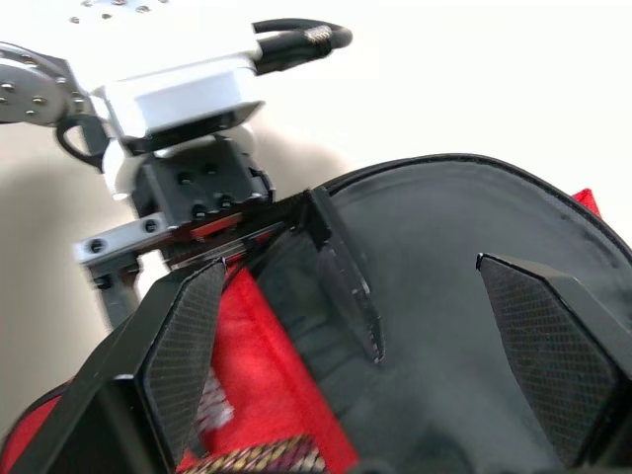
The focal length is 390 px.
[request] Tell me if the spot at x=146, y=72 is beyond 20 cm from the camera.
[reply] No.
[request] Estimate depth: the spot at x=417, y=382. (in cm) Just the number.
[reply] 17.8
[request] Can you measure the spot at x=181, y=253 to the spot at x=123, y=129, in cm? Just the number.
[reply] 7.0
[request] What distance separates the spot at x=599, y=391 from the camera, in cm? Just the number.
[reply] 6.1
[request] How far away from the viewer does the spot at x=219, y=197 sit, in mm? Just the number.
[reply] 142
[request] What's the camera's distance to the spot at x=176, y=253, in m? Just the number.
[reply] 0.169
